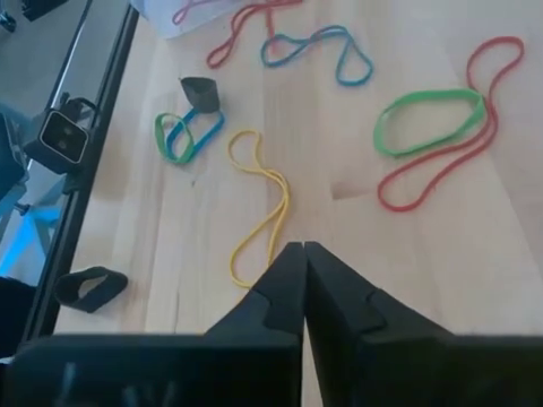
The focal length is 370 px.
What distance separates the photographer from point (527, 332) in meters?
0.17

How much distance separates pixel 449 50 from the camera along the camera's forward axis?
0.26 metres

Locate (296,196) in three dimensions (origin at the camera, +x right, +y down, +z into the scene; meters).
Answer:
(0.017, -0.005, 0.252)

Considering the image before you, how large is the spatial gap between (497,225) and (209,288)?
17.3 centimetres

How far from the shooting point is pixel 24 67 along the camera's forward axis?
2.86 meters

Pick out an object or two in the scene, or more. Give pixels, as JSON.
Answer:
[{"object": "yellow band", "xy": [284, 204]}]

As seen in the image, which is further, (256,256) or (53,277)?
(53,277)

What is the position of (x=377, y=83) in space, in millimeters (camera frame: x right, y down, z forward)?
(78, -89, 272)

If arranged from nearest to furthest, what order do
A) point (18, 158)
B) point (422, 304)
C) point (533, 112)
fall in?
1. point (422, 304)
2. point (533, 112)
3. point (18, 158)

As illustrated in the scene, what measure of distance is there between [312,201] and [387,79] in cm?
11.0

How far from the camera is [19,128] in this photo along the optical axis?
52.33 inches

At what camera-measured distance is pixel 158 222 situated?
293mm

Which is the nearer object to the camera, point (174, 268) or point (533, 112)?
point (533, 112)

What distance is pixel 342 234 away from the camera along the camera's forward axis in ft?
0.74

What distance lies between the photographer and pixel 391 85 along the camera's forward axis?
265 mm

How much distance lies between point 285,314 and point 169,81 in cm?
37.2

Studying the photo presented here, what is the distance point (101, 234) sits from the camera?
1.030ft

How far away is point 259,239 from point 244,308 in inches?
7.12
